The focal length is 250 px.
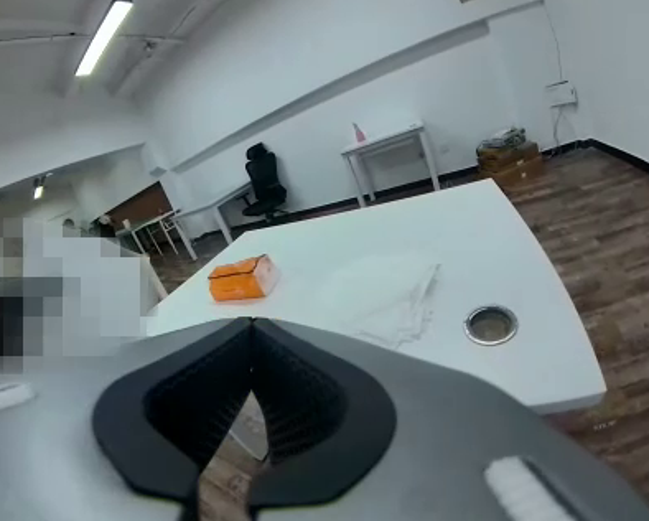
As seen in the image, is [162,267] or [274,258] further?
[162,267]

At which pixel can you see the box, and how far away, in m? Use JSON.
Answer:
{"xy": [242, 276], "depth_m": 0.479}

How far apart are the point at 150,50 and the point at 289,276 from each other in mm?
2990

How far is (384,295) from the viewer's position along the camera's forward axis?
0.422 metres

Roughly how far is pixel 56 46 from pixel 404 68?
3.563 meters

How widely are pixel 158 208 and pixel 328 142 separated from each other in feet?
10.156

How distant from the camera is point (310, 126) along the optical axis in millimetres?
2369

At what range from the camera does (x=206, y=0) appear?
57.67 inches

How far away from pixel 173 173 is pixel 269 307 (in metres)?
3.728

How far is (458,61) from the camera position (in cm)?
167.8

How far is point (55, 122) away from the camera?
61.41 inches

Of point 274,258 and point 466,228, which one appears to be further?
point 274,258

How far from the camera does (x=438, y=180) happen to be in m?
2.359

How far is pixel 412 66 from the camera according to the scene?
180.6 cm

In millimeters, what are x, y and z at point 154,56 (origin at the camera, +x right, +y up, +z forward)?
(-2037, 2489, 1935)

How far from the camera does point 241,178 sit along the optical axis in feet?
9.808

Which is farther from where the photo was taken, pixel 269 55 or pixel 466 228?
pixel 269 55

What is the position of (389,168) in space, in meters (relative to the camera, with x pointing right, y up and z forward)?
(0.683, 0.889, 2.437)
